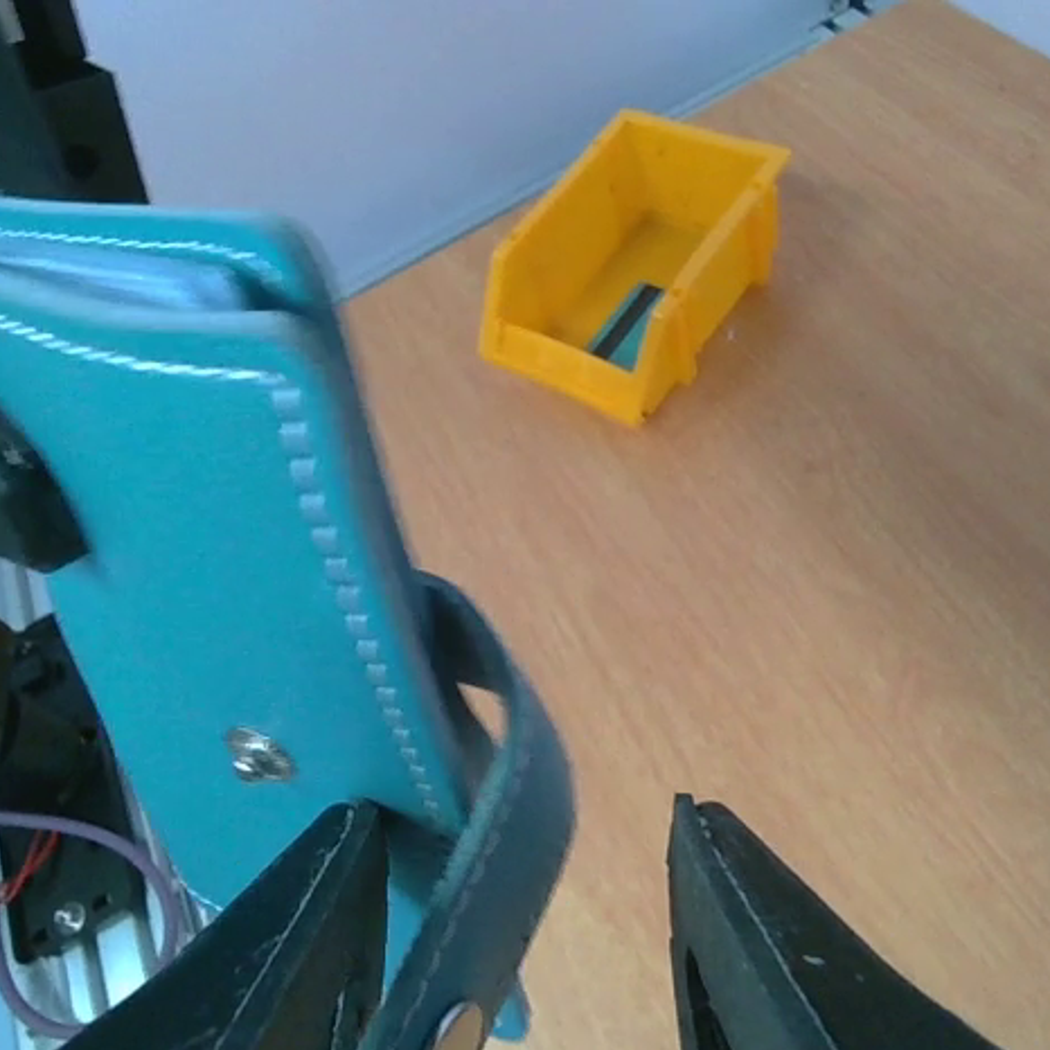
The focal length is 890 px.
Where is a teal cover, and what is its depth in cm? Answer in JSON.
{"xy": [147, 519], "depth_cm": 8.3}
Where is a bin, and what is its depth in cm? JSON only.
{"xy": [647, 248], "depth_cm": 59.8}
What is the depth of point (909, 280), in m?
0.54
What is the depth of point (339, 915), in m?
0.07
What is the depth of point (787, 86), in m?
0.65
